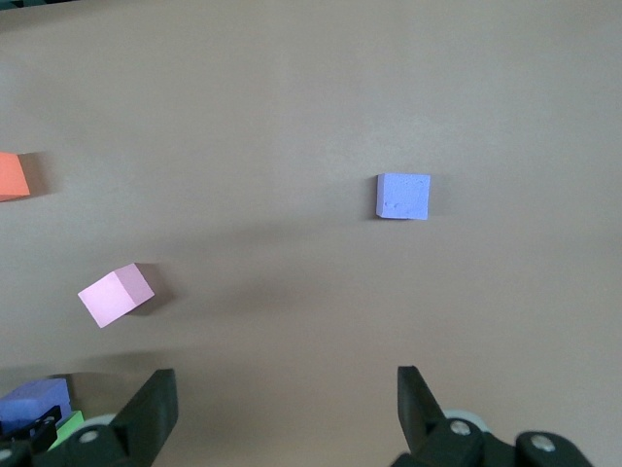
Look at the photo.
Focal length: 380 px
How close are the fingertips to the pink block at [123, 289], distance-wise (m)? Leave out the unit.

0.435

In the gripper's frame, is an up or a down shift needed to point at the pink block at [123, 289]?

down

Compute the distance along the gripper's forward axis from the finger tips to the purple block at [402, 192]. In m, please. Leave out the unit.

0.338

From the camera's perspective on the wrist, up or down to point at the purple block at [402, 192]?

up

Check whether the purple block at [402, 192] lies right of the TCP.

yep

